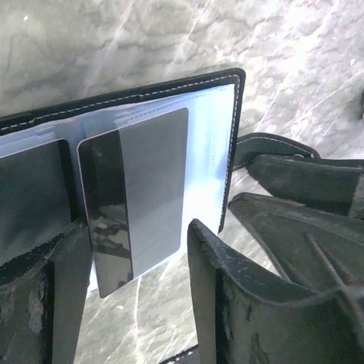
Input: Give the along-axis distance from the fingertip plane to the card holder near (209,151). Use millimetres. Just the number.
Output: 34
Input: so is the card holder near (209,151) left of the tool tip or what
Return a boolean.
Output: false
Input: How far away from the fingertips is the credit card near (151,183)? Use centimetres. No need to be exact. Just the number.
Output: 2
